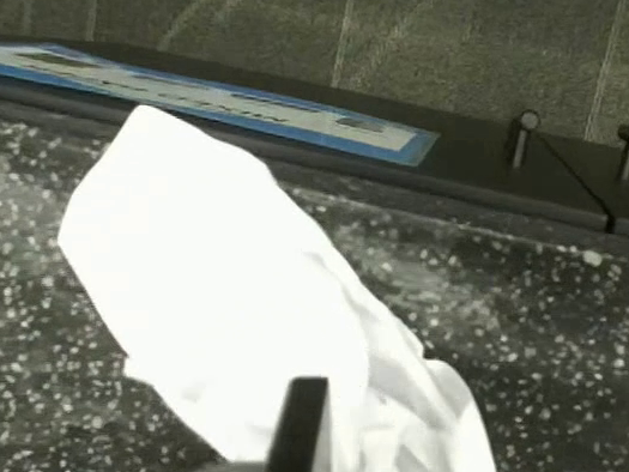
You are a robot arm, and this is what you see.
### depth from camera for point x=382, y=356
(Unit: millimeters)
Roughly 210 mm

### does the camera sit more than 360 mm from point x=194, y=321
Nope

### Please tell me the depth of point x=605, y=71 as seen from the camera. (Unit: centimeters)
Roughly 102.7 cm

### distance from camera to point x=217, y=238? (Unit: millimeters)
Roughly 210 mm

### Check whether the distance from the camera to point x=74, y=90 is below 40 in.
Yep

